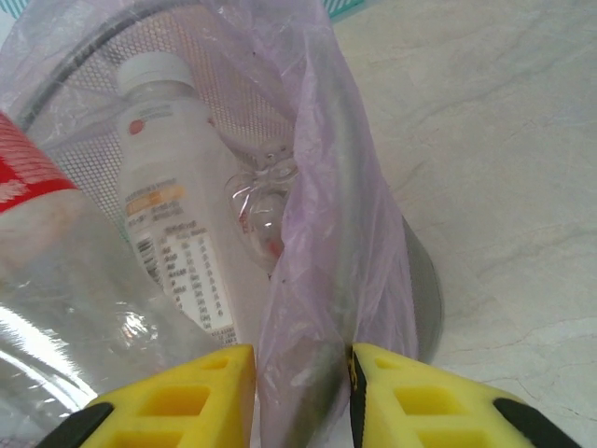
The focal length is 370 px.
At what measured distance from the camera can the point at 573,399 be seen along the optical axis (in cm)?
27.1

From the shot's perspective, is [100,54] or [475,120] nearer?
[100,54]

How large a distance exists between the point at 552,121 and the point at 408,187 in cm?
13.9

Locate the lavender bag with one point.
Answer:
(317, 233)

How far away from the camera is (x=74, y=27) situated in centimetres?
18.1

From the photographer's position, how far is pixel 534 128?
33.8cm

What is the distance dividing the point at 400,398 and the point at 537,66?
1.318ft

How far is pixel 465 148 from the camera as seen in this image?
0.365 metres

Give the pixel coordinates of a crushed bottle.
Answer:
(261, 207)

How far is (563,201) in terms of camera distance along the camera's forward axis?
1.018 feet

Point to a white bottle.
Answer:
(173, 196)

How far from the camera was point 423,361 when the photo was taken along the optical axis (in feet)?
1.082

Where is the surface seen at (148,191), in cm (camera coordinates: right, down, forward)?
(-6.5, -1.5, 16.3)

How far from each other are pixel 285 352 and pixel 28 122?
0.207m

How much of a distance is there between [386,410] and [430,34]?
463mm

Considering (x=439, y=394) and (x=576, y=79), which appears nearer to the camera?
(x=439, y=394)

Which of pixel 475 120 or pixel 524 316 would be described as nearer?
pixel 524 316

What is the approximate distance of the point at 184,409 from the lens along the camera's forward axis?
71 millimetres

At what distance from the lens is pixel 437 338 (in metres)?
0.329

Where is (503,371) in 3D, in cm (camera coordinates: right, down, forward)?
(17.1, 11.9, 29.8)
